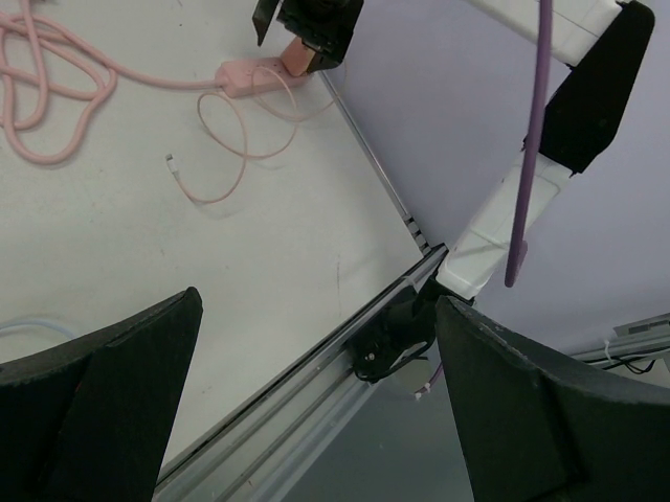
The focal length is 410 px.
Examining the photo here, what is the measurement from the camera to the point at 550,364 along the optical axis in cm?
8.3

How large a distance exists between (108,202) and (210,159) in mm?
148

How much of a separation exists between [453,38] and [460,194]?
27.3cm

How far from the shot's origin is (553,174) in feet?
1.29

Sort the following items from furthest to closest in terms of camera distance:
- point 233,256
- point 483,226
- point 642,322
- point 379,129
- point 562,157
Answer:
point 379,129 → point 642,322 → point 233,256 → point 483,226 → point 562,157

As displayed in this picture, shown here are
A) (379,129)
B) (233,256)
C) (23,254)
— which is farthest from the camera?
(379,129)

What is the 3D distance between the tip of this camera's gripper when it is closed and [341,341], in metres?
0.42

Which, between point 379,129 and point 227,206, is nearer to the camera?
point 227,206

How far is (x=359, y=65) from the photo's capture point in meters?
0.81

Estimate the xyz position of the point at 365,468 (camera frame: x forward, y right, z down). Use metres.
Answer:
(0.499, 0.040, 0.263)

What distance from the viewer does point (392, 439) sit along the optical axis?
0.55 meters

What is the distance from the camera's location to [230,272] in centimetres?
48.0

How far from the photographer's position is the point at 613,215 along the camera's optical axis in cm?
65.3

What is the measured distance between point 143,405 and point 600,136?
0.40 meters

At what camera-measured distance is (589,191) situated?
0.66 m

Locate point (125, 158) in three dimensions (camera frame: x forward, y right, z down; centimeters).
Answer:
(44.4, -22.8, -10.4)

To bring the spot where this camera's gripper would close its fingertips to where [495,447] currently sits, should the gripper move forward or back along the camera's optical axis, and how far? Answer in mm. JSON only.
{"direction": "back", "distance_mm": 56}

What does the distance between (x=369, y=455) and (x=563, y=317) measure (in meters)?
0.47

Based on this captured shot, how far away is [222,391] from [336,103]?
0.58m

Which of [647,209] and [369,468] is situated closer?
[369,468]

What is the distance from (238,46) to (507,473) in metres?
0.69

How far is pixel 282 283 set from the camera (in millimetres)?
525

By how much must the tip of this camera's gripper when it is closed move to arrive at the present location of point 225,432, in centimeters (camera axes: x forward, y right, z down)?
(25.5, -10.1, 16.0)

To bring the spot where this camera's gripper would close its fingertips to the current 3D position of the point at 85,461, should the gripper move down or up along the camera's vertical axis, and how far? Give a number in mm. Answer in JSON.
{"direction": "down", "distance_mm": 24}

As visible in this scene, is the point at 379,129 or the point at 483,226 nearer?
the point at 483,226

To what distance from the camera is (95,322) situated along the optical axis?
0.36 m

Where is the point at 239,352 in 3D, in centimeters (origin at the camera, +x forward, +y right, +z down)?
(44.9, -10.3, 10.9)
